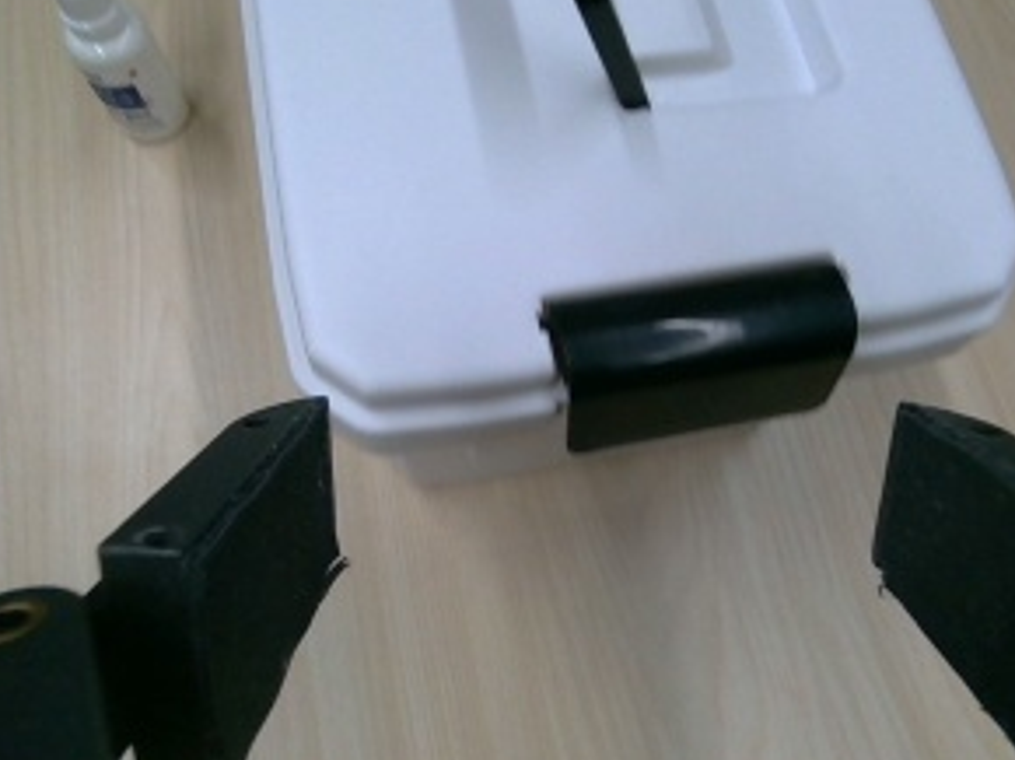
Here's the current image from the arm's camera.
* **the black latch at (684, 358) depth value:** 0.165 m
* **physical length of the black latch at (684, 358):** 0.068 m
